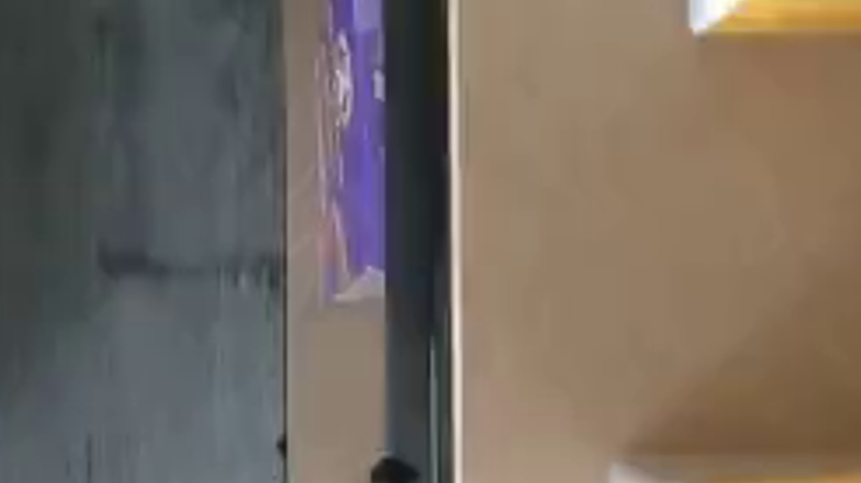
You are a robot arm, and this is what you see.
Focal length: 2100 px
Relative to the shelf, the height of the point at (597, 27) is 0 mm.
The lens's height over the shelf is 251 mm.
